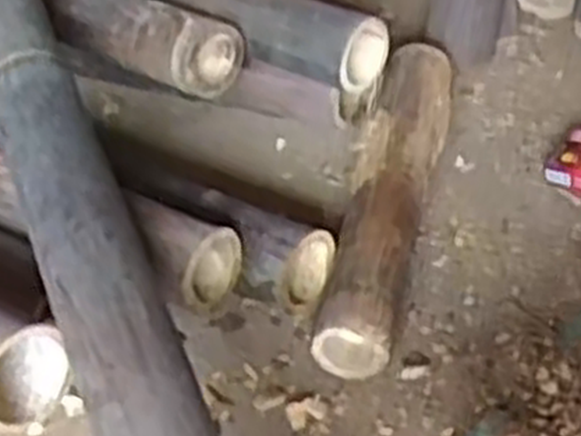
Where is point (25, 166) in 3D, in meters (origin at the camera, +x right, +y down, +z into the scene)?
(-0.182, -0.036, 0.744)

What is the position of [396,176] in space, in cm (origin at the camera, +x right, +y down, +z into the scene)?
(8.4, -3.3, 83.2)

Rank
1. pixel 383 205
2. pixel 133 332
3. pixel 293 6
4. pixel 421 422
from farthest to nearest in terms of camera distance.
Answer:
pixel 293 6 > pixel 383 205 > pixel 421 422 > pixel 133 332

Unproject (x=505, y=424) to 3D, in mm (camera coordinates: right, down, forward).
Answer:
(145, 140, 703)

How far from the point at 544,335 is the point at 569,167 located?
169 mm

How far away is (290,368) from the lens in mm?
783

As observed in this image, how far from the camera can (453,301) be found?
0.809 meters

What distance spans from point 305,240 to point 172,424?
245 millimetres

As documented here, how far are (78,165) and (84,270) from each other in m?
0.094

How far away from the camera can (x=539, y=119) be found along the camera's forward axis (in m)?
0.950

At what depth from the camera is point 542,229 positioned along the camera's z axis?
2.790 feet

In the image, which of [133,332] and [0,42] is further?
[0,42]

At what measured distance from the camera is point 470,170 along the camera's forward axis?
910mm

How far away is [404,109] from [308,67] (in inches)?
3.48

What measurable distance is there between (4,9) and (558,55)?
0.513 meters

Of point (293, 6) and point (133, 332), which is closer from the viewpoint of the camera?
point (133, 332)

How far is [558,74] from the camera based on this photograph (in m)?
0.990

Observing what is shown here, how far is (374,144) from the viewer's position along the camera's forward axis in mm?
864

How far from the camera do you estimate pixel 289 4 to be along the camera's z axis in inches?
35.24

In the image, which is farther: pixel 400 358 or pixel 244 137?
pixel 244 137

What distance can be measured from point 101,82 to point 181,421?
54.9cm

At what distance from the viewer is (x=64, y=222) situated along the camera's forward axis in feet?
2.275

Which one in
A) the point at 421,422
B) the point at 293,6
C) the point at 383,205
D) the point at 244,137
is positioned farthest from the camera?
the point at 244,137
